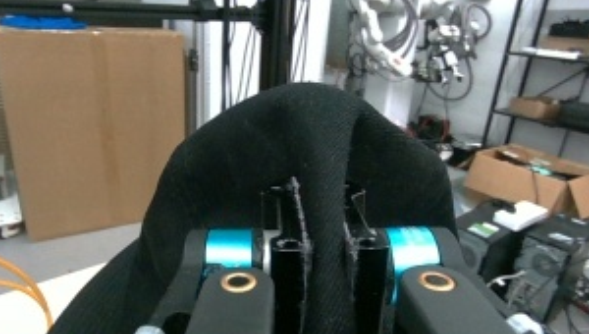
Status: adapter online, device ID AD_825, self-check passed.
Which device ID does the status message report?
AD_825
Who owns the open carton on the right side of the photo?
The photo can't show who owns it.
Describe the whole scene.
A two-fingered gripper with bright blue parts is pinching a piece of black cloth in the foreground. Behind it is a cluttered workshop or lab, with a large brown cardboard box on the left and an open carton, dark equipment and shelving on the right. Light-coloured machinery with cables is visible near the top.
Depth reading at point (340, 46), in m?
Seen from the camera, point (340, 46) lies at a depth of 3.20 meters.
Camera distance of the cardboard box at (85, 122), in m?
The camera is separated from the cardboard box at (85, 122) by 1.78 meters.
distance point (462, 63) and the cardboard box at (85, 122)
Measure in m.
In the real scene, point (462, 63) and the cardboard box at (85, 122) are separated by 2.64 meters, point to point.
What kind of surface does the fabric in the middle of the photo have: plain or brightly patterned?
It is plain, with a fine woven texture and no bright pattern.
